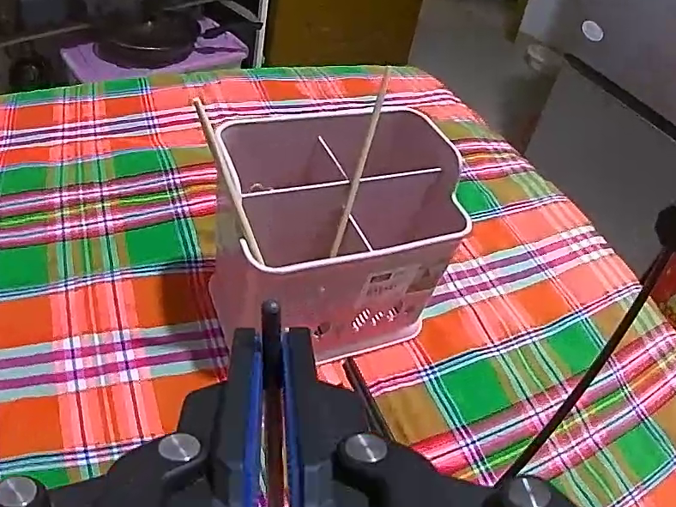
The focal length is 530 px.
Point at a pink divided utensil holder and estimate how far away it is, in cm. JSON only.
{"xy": [365, 298], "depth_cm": 32.9}
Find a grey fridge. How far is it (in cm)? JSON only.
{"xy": [607, 147], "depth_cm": 113.4}
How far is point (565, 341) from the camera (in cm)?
38.5
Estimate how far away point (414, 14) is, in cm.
221.5
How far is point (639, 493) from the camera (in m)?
0.279
